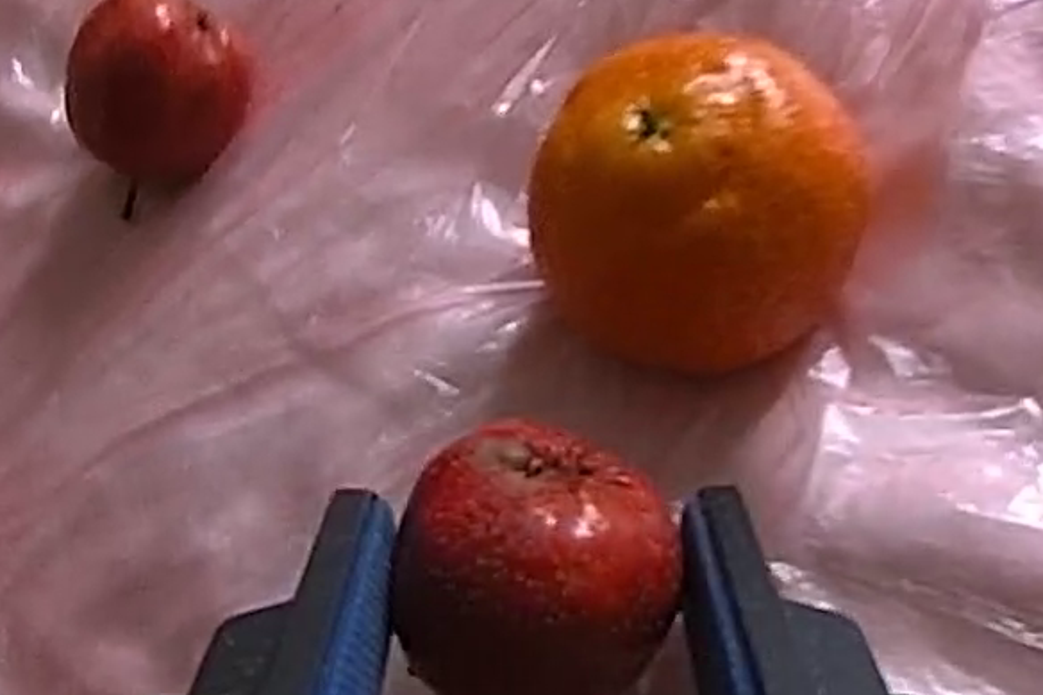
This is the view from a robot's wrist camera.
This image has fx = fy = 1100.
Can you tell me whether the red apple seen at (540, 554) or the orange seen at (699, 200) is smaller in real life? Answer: the red apple
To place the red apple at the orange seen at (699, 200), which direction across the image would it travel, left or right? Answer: right
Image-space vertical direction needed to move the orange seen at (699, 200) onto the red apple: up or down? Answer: down
